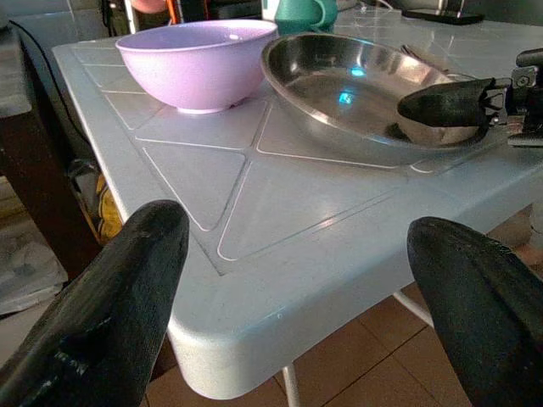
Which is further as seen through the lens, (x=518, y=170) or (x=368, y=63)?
(x=368, y=63)

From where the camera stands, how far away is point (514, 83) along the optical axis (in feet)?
0.680

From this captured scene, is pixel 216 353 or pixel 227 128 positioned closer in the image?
pixel 216 353

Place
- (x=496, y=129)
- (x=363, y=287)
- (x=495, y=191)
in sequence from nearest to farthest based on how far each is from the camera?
1. (x=363, y=287)
2. (x=495, y=191)
3. (x=496, y=129)

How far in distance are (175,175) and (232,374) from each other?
0.137 m

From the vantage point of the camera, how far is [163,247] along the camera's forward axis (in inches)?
3.14

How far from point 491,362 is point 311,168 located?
0.561 feet

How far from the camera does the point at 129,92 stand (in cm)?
37.8

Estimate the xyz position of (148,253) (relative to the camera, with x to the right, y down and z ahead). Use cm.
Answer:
(-2.6, 1.0, 7.1)

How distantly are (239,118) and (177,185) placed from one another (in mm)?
107

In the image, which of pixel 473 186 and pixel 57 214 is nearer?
pixel 473 186

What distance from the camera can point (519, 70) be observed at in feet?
0.670

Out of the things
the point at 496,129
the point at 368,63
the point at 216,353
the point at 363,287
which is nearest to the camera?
the point at 216,353

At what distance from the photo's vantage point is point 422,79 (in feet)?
0.938

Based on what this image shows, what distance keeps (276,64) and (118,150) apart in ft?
0.453

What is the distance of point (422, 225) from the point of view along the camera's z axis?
0.095m

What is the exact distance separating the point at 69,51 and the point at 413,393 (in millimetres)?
1001

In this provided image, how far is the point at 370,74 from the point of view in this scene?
307 mm

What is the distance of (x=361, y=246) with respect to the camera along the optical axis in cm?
16.6

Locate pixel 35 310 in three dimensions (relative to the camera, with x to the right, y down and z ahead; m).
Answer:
(-0.538, 0.241, 0.778)

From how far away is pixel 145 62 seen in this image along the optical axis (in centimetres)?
26.5

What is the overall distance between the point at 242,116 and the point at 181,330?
21.0 cm

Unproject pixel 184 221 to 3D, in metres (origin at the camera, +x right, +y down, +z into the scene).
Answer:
(-0.025, 0.005, 0.096)
